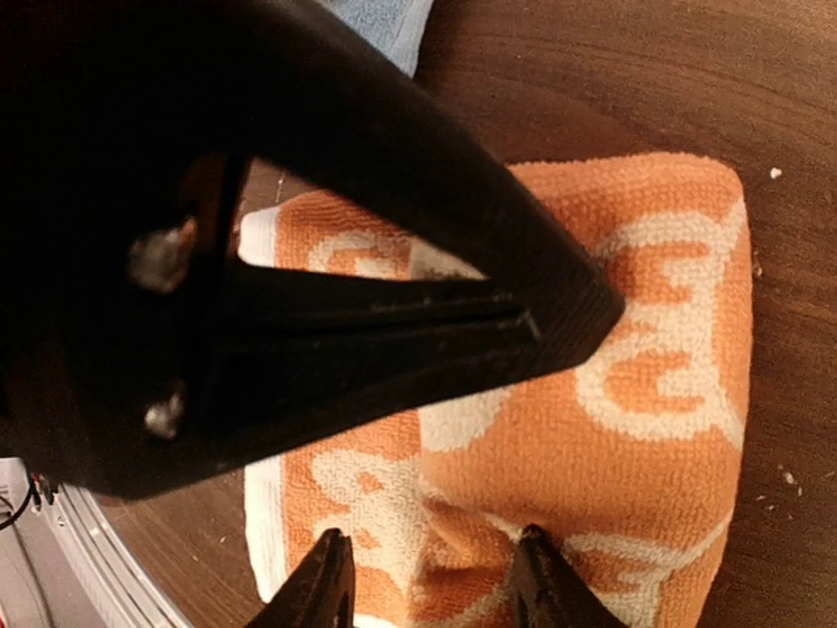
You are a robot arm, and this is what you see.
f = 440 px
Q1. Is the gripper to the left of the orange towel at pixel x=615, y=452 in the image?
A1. Yep.

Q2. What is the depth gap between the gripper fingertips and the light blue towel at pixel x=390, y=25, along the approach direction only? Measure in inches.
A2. Approx. 4.0 in.

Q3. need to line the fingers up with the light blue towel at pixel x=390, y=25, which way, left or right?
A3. Should be left.

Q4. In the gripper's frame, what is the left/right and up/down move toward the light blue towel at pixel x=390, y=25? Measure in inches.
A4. Move 0.6 in to the left and 5.0 in up.

